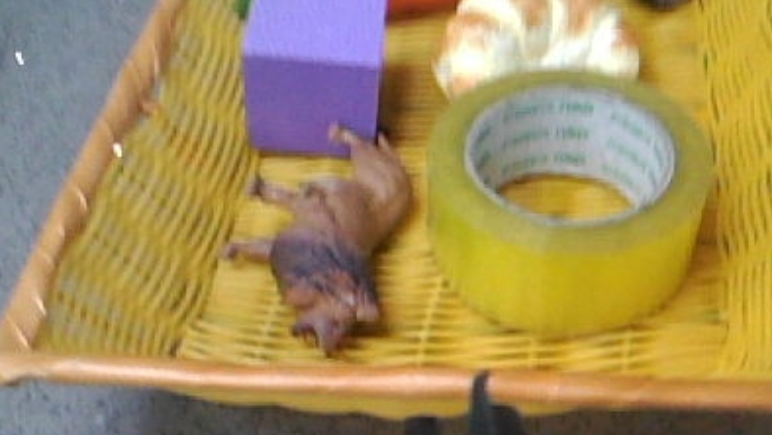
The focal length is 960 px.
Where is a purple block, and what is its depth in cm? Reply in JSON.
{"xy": [314, 57], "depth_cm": 41.3}
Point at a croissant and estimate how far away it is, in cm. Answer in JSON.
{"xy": [535, 30], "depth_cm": 45.6}
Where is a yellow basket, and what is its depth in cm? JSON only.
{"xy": [100, 255], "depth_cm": 35.9}
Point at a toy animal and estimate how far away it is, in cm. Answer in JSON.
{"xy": [334, 247], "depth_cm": 37.0}
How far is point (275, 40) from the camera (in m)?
0.416
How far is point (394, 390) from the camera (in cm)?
29.6
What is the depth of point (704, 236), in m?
0.407
